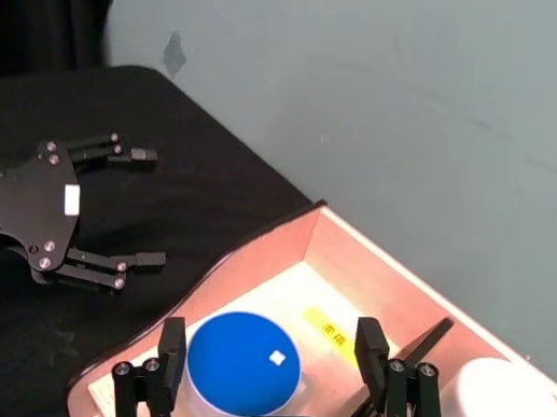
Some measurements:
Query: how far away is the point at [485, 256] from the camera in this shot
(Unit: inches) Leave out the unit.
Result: 15.6
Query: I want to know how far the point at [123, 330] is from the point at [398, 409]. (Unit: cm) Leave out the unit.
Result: 27.5
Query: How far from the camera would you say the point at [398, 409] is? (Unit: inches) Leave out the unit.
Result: 5.0
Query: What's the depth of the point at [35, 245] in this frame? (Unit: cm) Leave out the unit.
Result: 23.1
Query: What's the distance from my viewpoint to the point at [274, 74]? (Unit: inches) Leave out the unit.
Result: 20.7
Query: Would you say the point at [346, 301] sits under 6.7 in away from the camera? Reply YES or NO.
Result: NO
